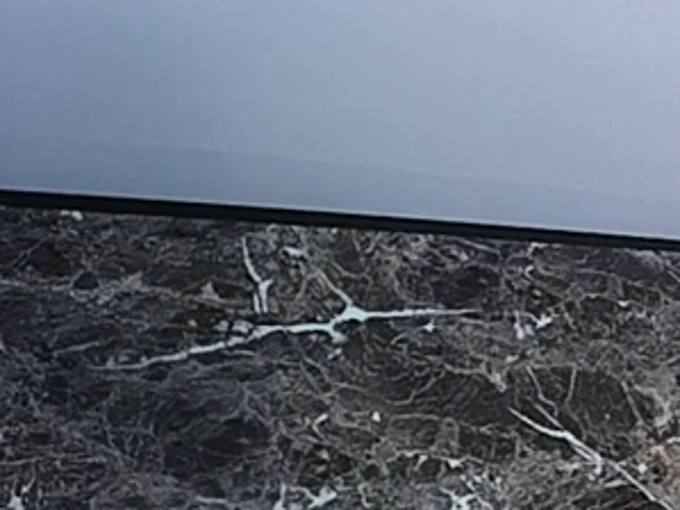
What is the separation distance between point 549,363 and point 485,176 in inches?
6.55

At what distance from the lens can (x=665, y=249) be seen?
73.0cm

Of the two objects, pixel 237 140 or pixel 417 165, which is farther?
pixel 417 165

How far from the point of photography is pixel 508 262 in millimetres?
647

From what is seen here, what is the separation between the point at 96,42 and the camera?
48.7cm

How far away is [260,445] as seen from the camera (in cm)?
46.6

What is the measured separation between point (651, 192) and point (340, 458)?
42.1cm

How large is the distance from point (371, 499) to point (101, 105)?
1.057ft

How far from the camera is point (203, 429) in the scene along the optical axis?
1.516 ft

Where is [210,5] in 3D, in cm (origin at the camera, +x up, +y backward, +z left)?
(16.2, -48.6, 8.2)

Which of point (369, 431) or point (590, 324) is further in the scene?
point (590, 324)

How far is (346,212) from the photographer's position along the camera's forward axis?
2.122ft

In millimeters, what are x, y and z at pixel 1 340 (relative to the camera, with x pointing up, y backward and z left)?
(-55, -459, 213)

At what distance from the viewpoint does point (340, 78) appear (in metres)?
0.55

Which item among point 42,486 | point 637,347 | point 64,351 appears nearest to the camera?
point 42,486

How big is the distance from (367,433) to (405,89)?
24.9 cm

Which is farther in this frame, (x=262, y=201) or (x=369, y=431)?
(x=262, y=201)

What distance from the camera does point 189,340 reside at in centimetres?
50.4

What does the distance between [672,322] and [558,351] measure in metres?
0.14

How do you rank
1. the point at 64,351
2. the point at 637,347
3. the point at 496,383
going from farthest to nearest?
the point at 637,347
the point at 496,383
the point at 64,351

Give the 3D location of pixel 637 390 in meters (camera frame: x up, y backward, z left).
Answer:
(-0.107, -0.590, -0.239)

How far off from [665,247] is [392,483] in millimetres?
413

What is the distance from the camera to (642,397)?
0.58 meters
